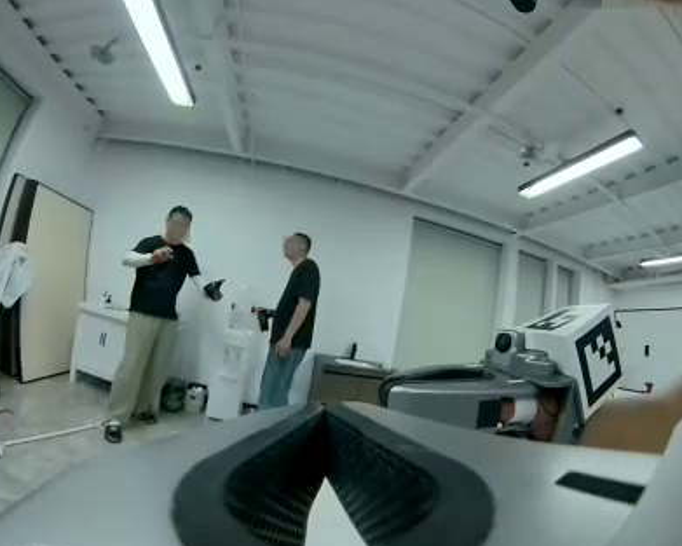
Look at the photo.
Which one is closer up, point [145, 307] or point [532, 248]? Point [145, 307]
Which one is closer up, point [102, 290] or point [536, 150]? Point [536, 150]
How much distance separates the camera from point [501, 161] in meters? 2.42 m
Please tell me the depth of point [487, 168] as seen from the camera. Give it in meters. 2.60 m
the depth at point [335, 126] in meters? 2.42 m
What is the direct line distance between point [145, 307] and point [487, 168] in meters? 3.50 m
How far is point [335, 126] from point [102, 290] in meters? 3.19 m
